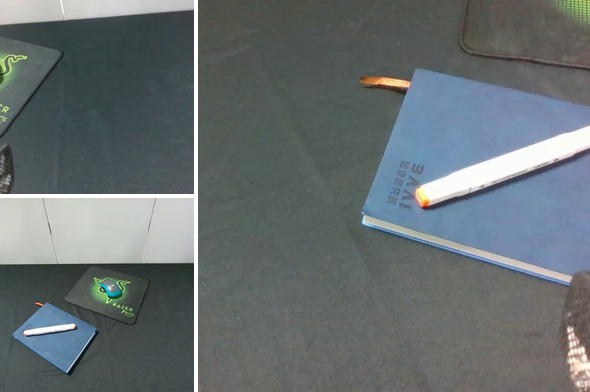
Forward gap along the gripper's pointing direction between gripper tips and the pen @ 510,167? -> 257 mm
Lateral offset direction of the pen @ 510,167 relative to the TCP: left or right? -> right
